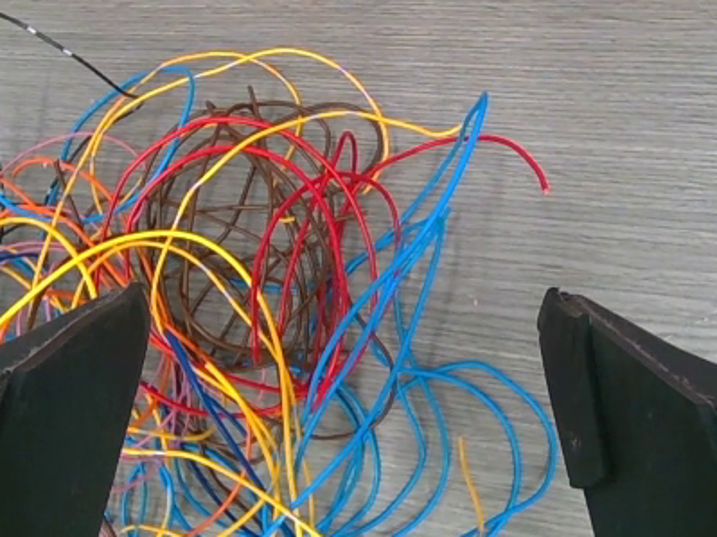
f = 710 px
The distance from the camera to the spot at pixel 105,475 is 129 mm.
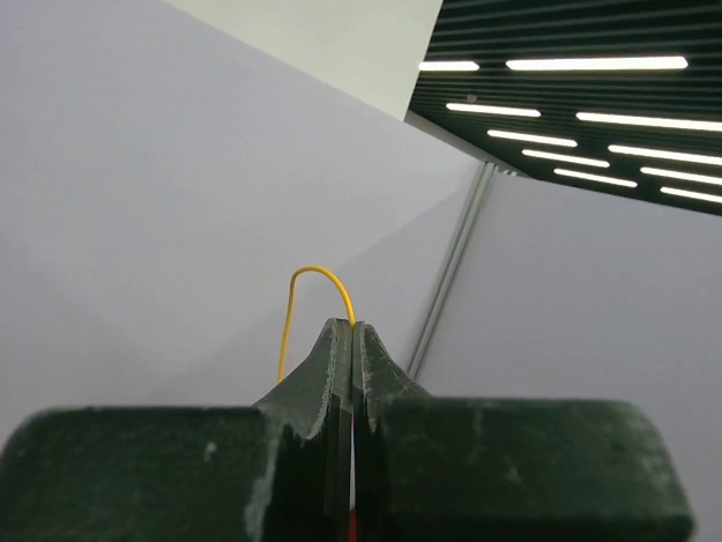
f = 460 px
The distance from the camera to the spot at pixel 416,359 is 1088 mm.
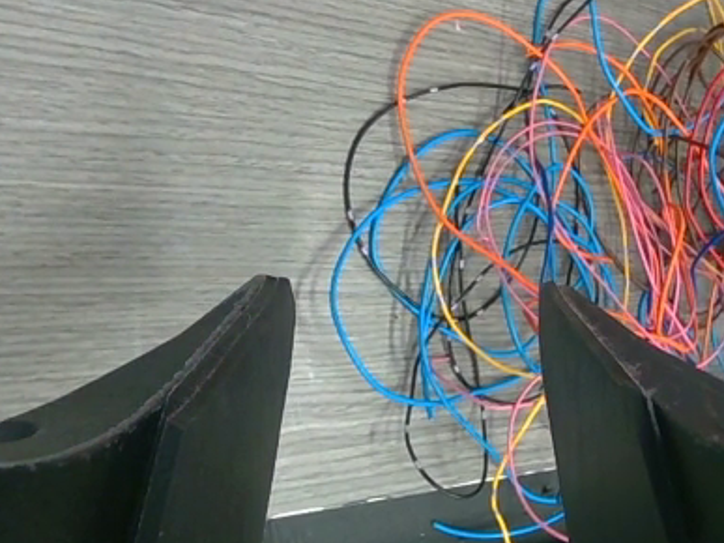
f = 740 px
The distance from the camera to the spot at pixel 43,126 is 206 mm.
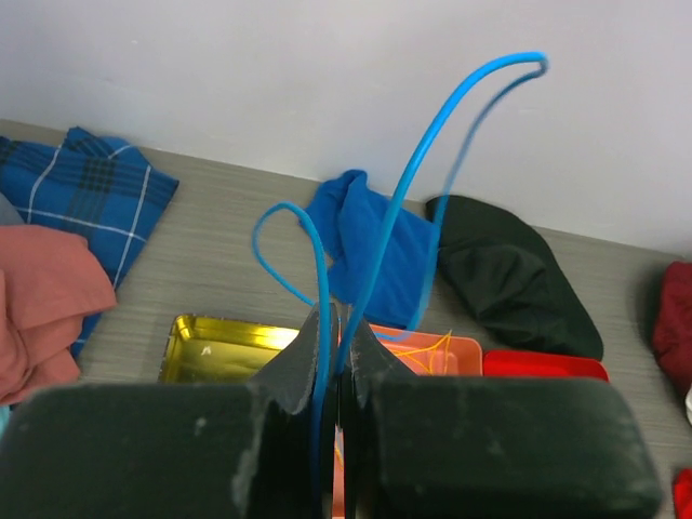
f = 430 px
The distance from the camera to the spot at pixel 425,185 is 620 mm.
